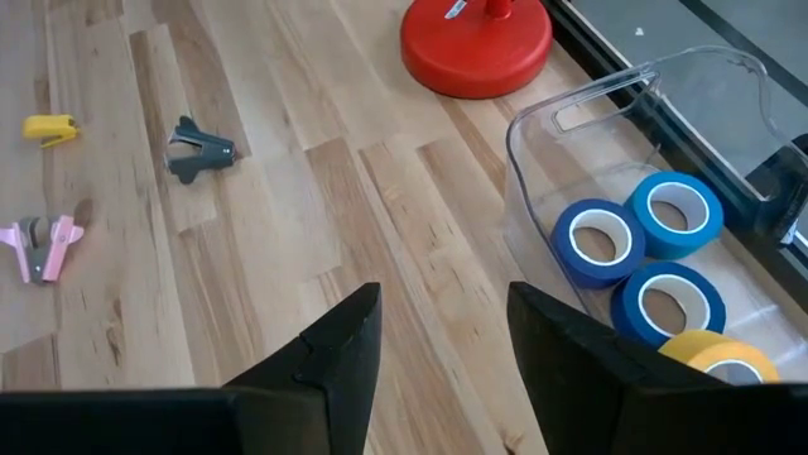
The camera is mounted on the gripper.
**Sweeping the yellow roll closer to the pink staple remover: fingers go on which side of the yellow roll, left or right, in the camera view?**
Right

**If someone slid the yellow roll farther out on the gripper's same side, would it move right or left as seen by the camera?**
Right

**Which of the pink staple remover or the yellow roll survives longer if the picture is cropped upward from its bottom?**
The pink staple remover

**If the image were rotated by two quarter turns, would the pink staple remover sit on the left or right?**
Right

